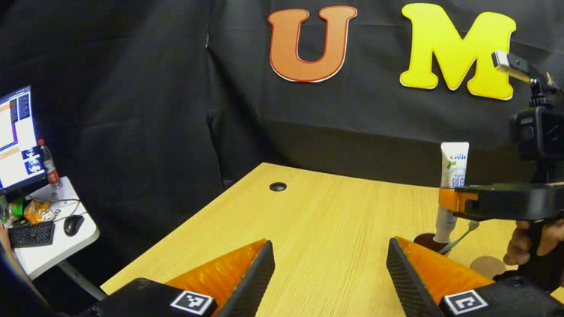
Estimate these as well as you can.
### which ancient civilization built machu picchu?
the inca built machu picchu in the 15th century.

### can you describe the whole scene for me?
a light wooden table stands in front of a black cloth backdrop with a big orange u and a yellow m on it. black and orange gripper fingers reach in from the bottom, and on the right a hand holds another gripper-like device next to a white tube. off to the left there's a small white desk with a monitor, keyboard, mouse and a bottle.

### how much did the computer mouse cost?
can't tell from the photo

### Point (x=307, y=257) or the desktop seen at (x=322, y=231): which one is nearer the camera?
point (x=307, y=257)

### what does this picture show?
it shows a gripper's view over a wooden table, with a white tube and another handheld device on the right and a computer desk on the left.

